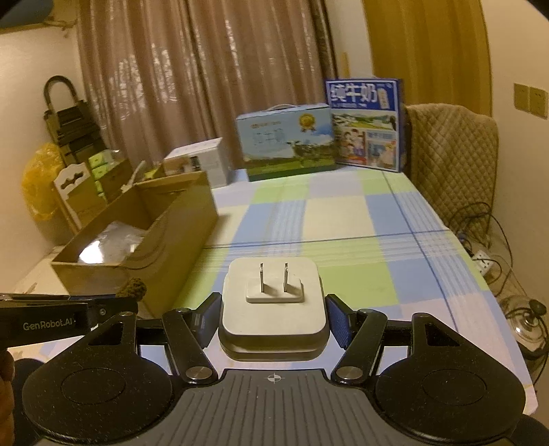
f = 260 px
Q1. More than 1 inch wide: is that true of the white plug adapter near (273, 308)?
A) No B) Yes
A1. B) Yes

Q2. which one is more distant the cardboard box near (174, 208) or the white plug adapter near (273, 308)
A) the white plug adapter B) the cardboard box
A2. B) the cardboard box

